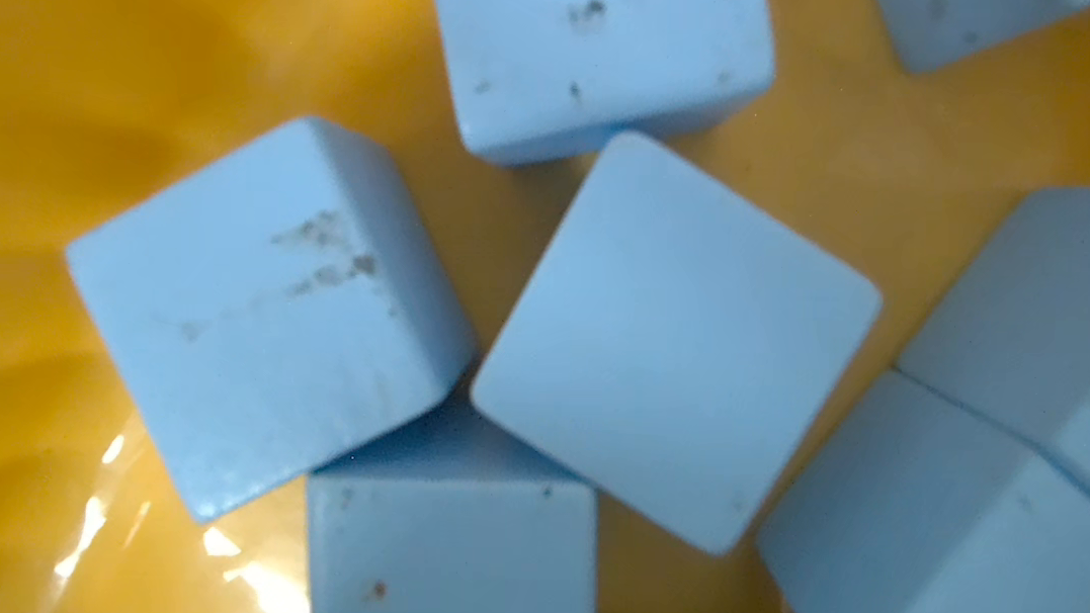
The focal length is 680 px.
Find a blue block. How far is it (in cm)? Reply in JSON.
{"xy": [269, 298], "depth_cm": 6.7}
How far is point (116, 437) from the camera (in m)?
0.099
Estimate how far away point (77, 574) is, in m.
0.101
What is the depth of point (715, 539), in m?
0.066
